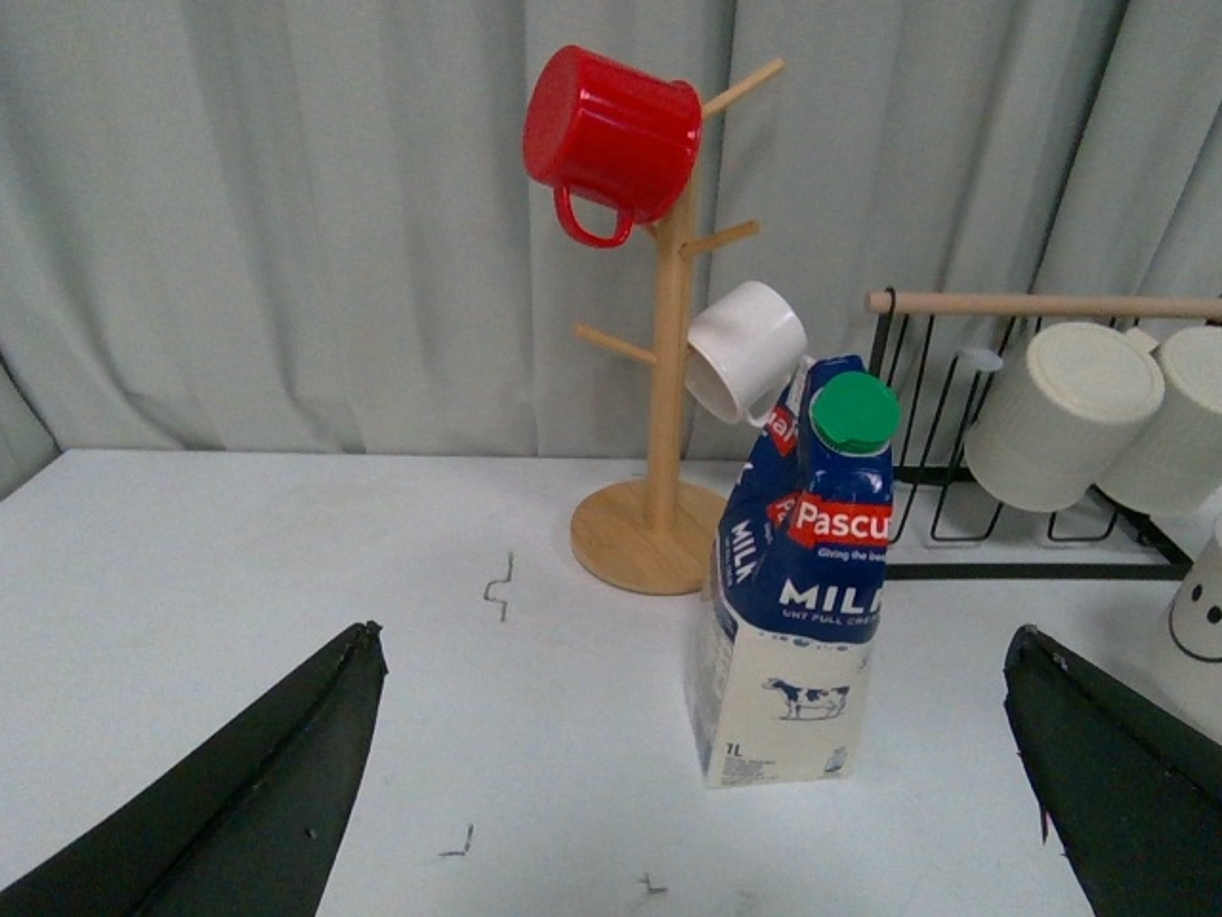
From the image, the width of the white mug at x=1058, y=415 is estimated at 3.1 in.
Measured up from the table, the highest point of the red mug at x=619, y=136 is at 11.9 in.
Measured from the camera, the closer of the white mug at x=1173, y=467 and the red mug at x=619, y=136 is the red mug.
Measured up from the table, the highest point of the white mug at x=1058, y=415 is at 6.6 in.
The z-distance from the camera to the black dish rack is 22.3 in.
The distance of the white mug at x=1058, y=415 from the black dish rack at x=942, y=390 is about 6.0 in.
